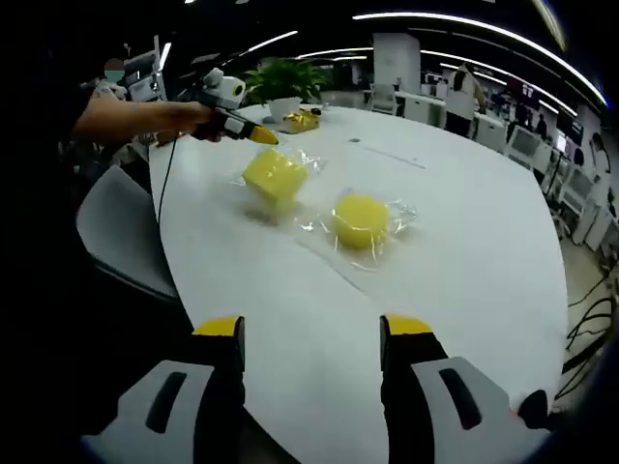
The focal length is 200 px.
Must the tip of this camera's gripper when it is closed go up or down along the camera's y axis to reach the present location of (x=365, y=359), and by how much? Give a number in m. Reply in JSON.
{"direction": "down", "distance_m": 0.071}

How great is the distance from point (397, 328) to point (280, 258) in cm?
20.1

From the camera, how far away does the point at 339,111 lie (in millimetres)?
1059

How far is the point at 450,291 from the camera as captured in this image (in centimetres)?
20.4

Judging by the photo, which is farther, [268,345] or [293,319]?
[293,319]

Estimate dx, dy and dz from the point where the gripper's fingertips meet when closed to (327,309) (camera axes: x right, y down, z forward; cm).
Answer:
(0.6, 3.3, 8.3)

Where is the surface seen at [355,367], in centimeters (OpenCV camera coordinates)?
(4.2, 13.2, 15.9)

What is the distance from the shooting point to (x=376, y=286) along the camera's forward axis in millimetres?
227

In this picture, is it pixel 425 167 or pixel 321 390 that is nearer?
pixel 321 390

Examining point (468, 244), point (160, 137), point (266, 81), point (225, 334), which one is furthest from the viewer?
point (160, 137)

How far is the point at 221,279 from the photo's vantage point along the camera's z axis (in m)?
0.248

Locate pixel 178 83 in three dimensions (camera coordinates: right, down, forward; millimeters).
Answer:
(-3547, -3884, 3539)

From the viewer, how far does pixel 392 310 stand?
7.90 inches

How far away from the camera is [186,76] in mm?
3527

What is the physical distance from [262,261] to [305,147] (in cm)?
43.1

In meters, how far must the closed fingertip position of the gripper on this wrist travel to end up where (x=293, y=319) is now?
0.092

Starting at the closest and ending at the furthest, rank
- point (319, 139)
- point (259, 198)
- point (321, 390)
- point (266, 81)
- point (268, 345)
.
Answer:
point (321, 390) < point (268, 345) < point (259, 198) < point (319, 139) < point (266, 81)

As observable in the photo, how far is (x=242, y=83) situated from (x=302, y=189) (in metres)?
0.251

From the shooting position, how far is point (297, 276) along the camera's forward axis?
0.809ft

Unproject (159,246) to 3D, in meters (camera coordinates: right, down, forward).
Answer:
(-0.298, 0.034, 0.320)

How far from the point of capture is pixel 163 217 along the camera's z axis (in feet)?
1.228

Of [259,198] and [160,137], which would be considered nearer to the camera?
[259,198]

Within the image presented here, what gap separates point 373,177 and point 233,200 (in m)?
0.299

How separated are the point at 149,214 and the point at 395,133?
84.8cm

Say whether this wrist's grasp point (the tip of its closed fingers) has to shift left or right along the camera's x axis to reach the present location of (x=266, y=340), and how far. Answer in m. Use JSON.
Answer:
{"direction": "left", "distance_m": 0.058}

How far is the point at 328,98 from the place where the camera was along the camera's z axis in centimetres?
439.5

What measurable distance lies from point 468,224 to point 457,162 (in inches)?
12.69
